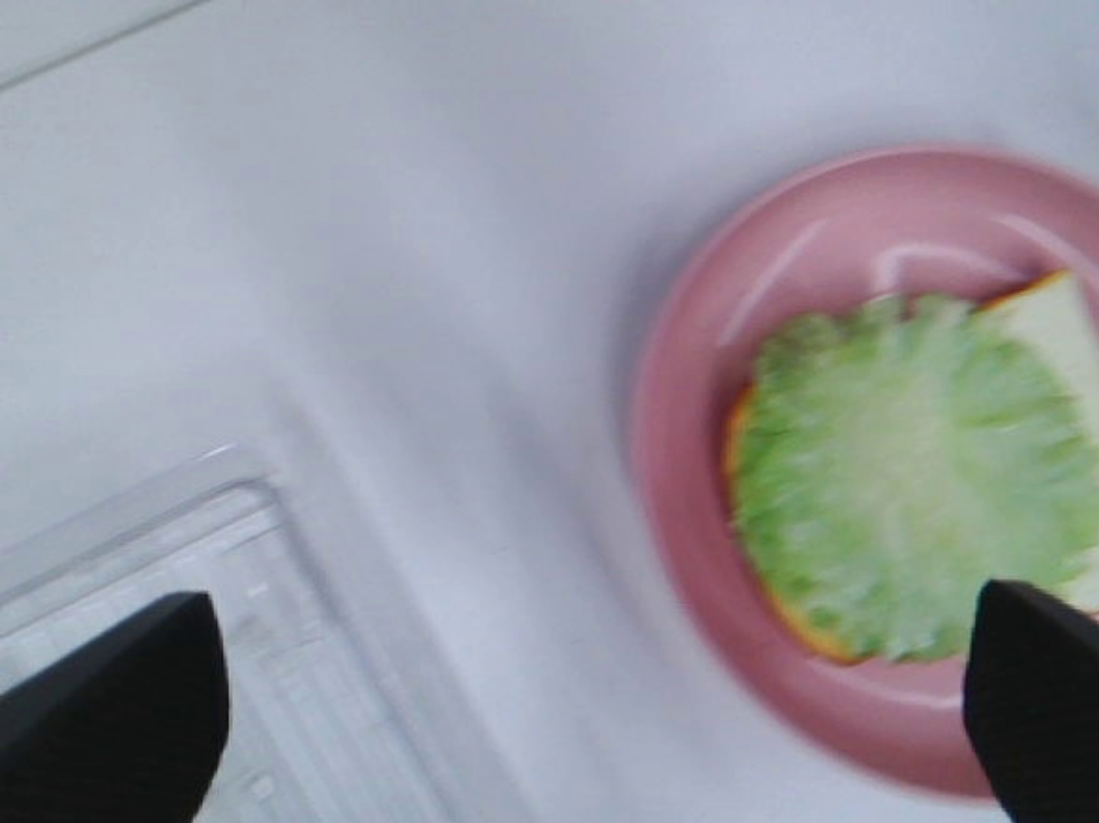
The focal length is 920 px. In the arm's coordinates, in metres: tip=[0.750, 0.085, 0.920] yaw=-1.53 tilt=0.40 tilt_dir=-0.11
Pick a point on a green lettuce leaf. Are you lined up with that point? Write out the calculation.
Green lettuce leaf: pixel (919, 463)
Going straight down, the gripper lands at: (549, 522)
Gap right in the picture ~ 0.114 m
Gap up in the picture ~ 0.021 m
Picture right, in the arm's axes = (cos(yaw), sin(yaw)) = (cos(-1.53), sin(-1.53)) = (0.041, -0.999)
Picture up, in the arm's axes = (-sin(yaw), cos(yaw)) = (0.999, 0.041)
Move = gap right * picture right + gap up * picture up = 0.114 * (0.041, -0.999) + 0.021 * (0.999, 0.041) = (0.026, -0.113) m
Target = tip + move = (0.750, 0.085) + (0.026, -0.113) = (0.776, -0.028) m
Length of the move = sqrt(0.026**2 + (-0.113)**2) = 0.116 m
Lined up (within 0.02 m)? 0.116 >= 0.02, so no
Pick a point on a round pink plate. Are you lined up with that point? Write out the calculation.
Round pink plate: pixel (972, 224)
Going straight down, the gripper lands at: (549, 522)
Gap right in the picture ~ 0.140 m
Gap up in the picture ~ 0.102 m
Picture right, in the arm's axes = (cos(yaw), sin(yaw)) = (cos(-1.53), sin(-1.53)) = (0.041, -0.999)
Picture up, in the arm's axes = (-sin(yaw), cos(yaw)) = (0.999, 0.041)
Move = gap right * picture right + gap up * picture up = 0.140 * (0.041, -0.999) + 0.102 * (0.999, 0.041) = (0.108, -0.136) m
Target = tip + move = (0.750, 0.085) + (0.108, -0.136) = (0.858, -0.051) m
Length of the move = sqrt(0.108**2 + (-0.136)**2) = 0.174 m
Lined up (within 0.02 m)? 0.174 >= 0.02, so no
